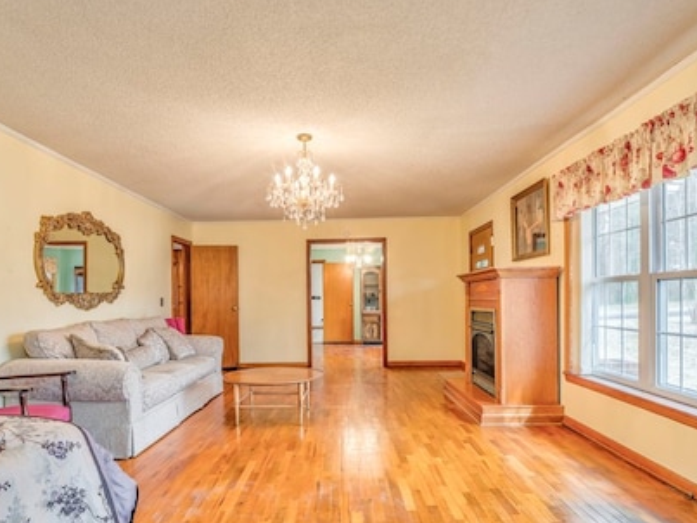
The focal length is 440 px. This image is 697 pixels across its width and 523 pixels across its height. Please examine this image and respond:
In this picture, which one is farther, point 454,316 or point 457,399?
point 454,316

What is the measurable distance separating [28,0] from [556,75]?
2.67m

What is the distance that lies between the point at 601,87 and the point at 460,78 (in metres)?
0.92

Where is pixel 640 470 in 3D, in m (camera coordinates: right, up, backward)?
(1.87, -1.34, -2.73)

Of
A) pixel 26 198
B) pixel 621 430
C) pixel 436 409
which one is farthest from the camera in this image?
pixel 436 409

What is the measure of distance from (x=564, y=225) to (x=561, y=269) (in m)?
0.38

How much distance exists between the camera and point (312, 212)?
12.7 ft

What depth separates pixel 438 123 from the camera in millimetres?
3339

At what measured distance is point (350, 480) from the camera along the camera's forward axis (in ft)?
8.47

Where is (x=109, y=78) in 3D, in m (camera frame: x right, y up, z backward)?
(-1.37, 1.03, -2.57)

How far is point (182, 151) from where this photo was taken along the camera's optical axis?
3780 mm

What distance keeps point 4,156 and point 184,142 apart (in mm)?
1314

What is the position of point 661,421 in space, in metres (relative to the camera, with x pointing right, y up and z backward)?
(1.91, -0.99, -2.64)

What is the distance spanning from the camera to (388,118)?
323cm

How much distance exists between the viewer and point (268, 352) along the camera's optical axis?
705 centimetres

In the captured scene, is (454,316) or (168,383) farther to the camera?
(454,316)

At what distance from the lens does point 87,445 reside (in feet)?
4.59

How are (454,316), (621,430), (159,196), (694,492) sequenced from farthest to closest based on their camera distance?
(454,316) > (159,196) > (621,430) > (694,492)

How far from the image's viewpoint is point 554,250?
411 cm

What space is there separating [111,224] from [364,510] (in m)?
4.07

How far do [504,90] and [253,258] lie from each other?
5061mm

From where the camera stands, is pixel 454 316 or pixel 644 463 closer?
pixel 644 463

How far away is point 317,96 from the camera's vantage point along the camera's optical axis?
2840 mm
